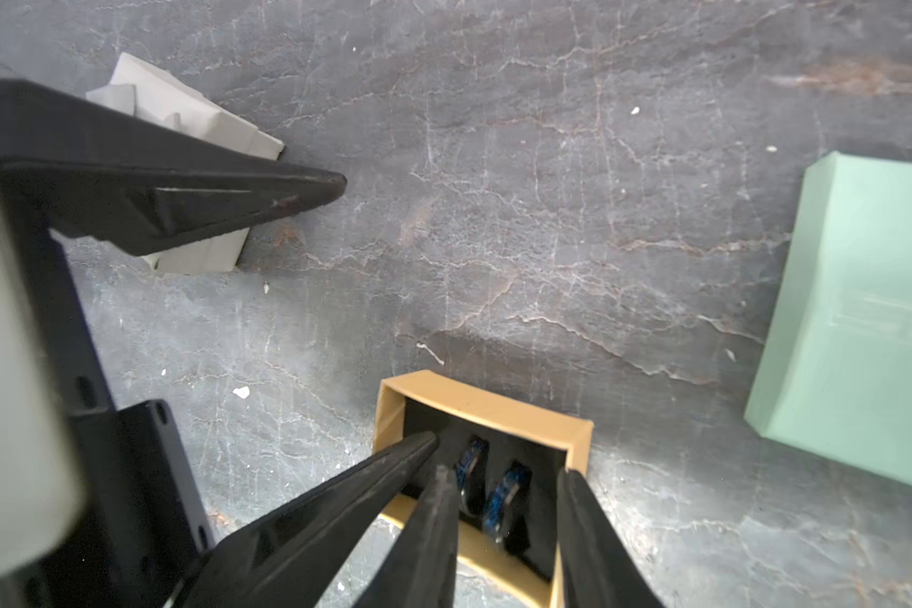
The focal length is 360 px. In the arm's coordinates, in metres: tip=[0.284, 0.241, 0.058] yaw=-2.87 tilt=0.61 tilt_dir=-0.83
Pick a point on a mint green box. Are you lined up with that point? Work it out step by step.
Mint green box: pixel (898, 341)
Spot straight below the gripper: (549, 430)
Gap right in the image ≈ 0.100 m
Gap up in the image ≈ 0.036 m
Image right, in the arm's axes = (cos(yaw), sin(yaw)) = (cos(-2.87), sin(-2.87)) = (-0.963, -0.268)
Image up, in the arm's axes = (-sin(yaw), cos(yaw)) = (0.268, -0.963)
Move = gap right × image right + gap up × image up = 0.100 × (-0.963, -0.268) + 0.036 × (0.268, -0.963) = (-0.087, -0.061) m
Goal = tip + move = (0.284, 0.241) + (-0.087, -0.061) = (0.197, 0.180) m
Distance to move = √((-0.087)² + (-0.061)²) = 0.106 m
Lined up (within 0.02 m)? 0.106 ≥ 0.02, so no
